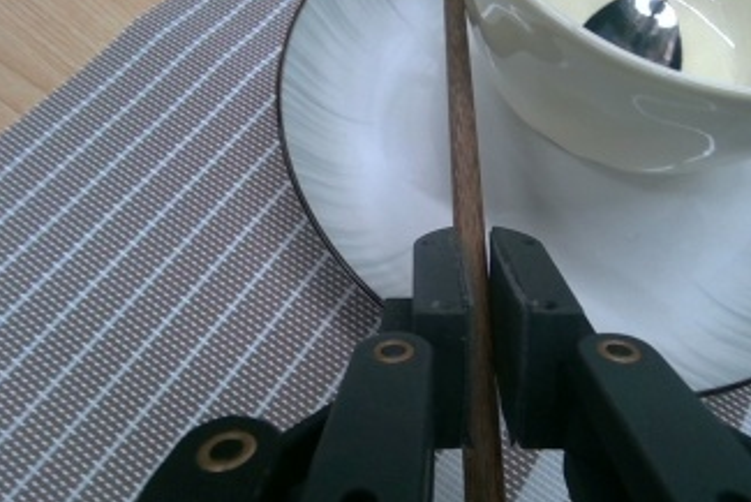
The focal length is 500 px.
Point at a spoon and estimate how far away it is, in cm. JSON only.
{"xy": [636, 21], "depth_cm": 14.8}
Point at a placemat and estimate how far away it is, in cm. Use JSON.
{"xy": [155, 306], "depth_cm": 14.7}
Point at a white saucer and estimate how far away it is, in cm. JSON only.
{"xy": [719, 260], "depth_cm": 15.2}
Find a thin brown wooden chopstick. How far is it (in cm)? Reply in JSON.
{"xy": [481, 449], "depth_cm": 8.1}
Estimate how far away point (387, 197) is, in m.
0.153
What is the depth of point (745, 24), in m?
0.157
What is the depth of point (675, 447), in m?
0.053
